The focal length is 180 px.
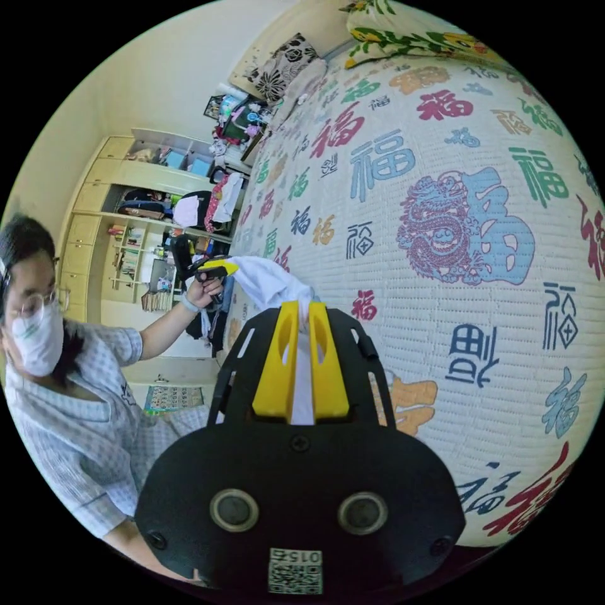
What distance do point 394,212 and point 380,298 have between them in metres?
0.129

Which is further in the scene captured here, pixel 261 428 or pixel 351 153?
pixel 351 153

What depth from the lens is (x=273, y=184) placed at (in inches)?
24.12

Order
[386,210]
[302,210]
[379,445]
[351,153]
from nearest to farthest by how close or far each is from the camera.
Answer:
[379,445] → [386,210] → [351,153] → [302,210]

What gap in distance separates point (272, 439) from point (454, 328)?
0.205 m

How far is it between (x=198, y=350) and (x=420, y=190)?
3344mm

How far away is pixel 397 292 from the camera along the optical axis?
212 millimetres

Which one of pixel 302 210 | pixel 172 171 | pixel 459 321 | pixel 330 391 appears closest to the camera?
pixel 330 391

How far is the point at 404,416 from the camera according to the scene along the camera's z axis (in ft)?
0.588

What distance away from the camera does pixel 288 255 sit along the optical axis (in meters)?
0.431

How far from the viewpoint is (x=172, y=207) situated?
181.4cm

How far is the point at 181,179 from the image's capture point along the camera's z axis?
1680mm

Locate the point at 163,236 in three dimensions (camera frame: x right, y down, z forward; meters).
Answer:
(-2.059, -1.057, 2.015)

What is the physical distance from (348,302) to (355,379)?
21.8 cm

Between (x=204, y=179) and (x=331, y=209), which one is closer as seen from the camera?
(x=331, y=209)

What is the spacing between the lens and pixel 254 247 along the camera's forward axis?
650 mm

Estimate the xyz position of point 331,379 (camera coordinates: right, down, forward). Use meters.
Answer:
(0.012, 0.029, 0.070)

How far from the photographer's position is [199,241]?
2082mm

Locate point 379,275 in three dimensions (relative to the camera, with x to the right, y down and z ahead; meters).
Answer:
(0.107, -0.047, 0.235)

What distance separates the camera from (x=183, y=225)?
1462mm

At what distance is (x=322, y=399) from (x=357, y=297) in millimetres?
219

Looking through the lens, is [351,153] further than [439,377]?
Yes

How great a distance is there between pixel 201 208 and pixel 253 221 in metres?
1.314
